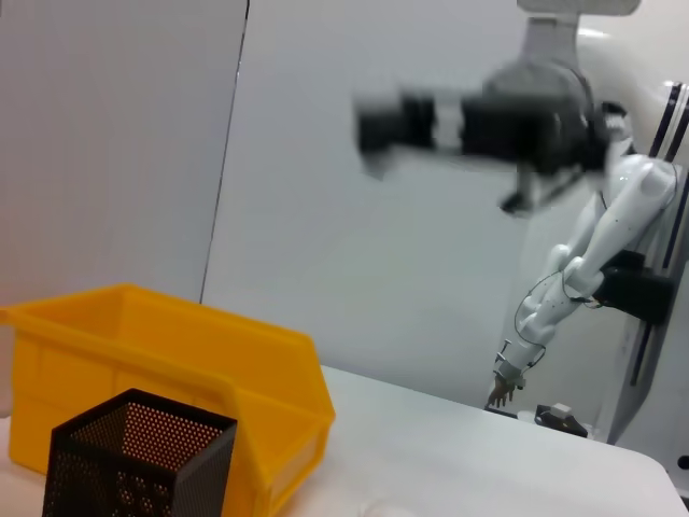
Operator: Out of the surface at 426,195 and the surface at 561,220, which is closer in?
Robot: The surface at 426,195.
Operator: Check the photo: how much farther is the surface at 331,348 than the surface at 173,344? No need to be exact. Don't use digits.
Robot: Thirty-one centimetres.
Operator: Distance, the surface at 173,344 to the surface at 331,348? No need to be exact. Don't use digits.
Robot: Thirty-four centimetres.
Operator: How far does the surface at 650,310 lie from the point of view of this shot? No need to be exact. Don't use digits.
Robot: One hundred ninety-four centimetres.
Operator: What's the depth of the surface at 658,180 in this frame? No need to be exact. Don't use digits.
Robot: One hundred eighty-one centimetres.
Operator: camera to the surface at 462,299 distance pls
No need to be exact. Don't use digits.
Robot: Eighty-four centimetres.
